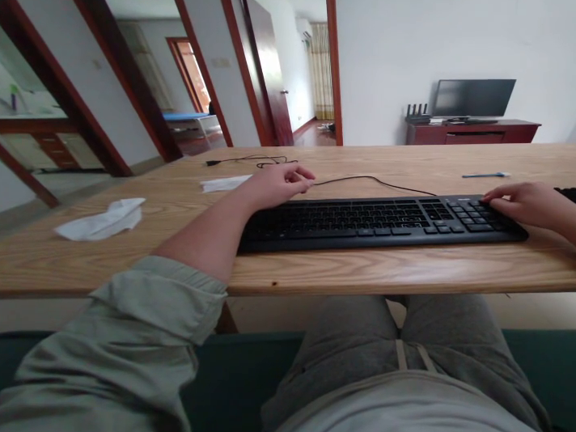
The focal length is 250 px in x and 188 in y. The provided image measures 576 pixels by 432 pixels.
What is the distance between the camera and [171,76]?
584.9cm

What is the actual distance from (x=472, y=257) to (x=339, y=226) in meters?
0.186

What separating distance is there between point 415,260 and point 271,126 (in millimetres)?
2989

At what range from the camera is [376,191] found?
0.480 meters

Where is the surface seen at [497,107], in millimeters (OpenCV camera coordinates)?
(1955, -1353, 1842)

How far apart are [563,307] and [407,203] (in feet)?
3.432

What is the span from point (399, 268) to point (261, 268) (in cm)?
16.9

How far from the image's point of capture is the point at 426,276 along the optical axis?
26.6 cm

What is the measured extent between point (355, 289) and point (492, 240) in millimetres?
213

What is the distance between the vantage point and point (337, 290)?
0.284m

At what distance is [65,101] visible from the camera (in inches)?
97.35

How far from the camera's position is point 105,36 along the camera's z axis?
2334 mm

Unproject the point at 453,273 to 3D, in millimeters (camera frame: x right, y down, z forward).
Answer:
(191, 91, 259)

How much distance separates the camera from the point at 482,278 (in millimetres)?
246

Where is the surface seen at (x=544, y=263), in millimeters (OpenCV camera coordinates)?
(306, 80, 237)

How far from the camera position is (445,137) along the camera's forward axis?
75.65 inches

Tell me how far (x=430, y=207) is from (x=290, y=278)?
0.259 meters

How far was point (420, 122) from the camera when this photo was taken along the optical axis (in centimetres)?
199.9
